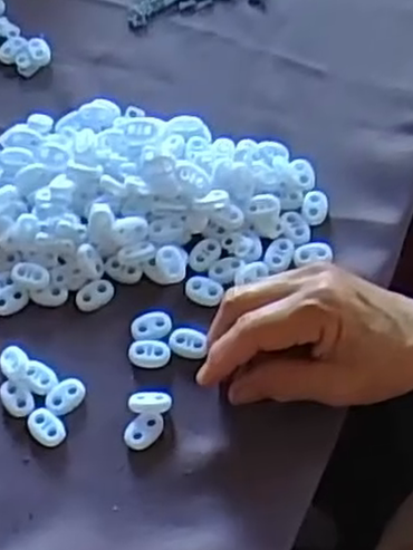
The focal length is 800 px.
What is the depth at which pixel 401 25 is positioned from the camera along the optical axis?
22.36 inches

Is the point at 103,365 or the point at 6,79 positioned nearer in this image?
the point at 103,365

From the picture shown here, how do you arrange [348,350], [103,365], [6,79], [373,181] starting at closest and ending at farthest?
[348,350]
[103,365]
[373,181]
[6,79]

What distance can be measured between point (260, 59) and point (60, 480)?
31.1cm

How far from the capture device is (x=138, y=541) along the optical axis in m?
0.395

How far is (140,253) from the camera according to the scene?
0.468 metres

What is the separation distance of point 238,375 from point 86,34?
28.8 centimetres

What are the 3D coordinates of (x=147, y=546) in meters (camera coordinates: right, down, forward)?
(-0.029, 0.135, 0.393)

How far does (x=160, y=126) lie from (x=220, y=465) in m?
0.208

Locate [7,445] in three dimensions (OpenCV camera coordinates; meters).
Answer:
(-0.106, 0.091, 0.421)

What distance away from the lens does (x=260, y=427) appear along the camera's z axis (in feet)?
1.363

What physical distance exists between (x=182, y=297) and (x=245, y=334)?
0.070 metres

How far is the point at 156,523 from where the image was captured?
0.399m

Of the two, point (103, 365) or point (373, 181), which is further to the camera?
point (373, 181)

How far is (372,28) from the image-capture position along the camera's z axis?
565 millimetres

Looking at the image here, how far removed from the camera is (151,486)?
40.9cm

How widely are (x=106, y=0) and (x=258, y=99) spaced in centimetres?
14.4

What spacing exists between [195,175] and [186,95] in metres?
0.083

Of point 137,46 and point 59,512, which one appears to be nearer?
point 59,512

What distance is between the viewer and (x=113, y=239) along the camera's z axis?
46.8cm

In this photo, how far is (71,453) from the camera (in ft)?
1.376

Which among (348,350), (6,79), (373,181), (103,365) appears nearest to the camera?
(348,350)

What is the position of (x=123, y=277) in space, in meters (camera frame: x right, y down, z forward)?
(-0.049, 0.002, 0.468)
